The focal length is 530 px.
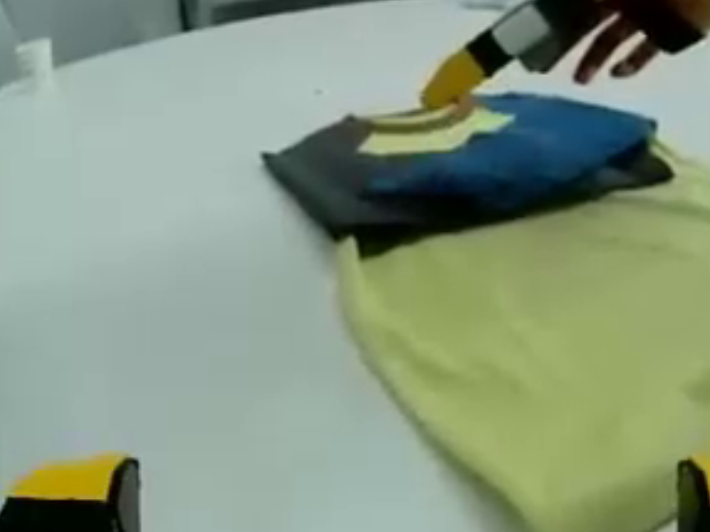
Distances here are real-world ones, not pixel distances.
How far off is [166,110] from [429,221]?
402 mm

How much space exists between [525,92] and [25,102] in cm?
76.6

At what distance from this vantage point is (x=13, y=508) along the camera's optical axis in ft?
0.26

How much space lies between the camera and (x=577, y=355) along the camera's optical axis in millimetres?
239

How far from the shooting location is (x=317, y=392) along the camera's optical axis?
0.24m

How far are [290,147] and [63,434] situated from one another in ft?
1.02

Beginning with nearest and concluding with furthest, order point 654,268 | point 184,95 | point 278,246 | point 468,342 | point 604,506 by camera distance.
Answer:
1. point 604,506
2. point 468,342
3. point 654,268
4. point 278,246
5. point 184,95

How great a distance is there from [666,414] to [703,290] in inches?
4.28

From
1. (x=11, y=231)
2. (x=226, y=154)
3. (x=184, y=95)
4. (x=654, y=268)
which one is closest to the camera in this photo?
(x=654, y=268)

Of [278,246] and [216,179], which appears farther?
[216,179]

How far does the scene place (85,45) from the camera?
1059 mm

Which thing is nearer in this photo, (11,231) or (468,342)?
(468,342)

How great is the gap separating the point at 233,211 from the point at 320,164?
0.08 metres

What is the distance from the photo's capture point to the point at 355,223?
31.4 centimetres

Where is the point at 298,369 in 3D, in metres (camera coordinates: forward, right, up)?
(0.252, -0.028, -0.050)

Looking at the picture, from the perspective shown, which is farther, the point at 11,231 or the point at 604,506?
the point at 11,231

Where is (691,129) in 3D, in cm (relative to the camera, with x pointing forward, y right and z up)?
(46.9, 36.0, 14.4)

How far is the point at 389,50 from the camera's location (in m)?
0.73

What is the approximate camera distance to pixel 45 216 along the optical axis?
39.5cm

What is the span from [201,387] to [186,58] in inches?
28.30

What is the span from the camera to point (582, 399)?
216 mm

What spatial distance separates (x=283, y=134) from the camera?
490mm

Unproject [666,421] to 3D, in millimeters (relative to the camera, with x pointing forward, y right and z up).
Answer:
(194, 134, -71)
